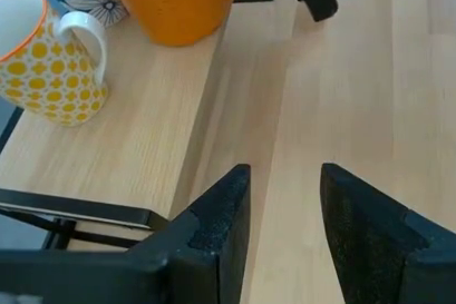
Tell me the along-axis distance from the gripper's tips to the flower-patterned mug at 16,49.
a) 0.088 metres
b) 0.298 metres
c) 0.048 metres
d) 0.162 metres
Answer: d) 0.162 metres
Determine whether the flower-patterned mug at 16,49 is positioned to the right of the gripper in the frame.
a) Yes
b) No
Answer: b) No
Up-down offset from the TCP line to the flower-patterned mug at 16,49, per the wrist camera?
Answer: Up 0.011 metres.
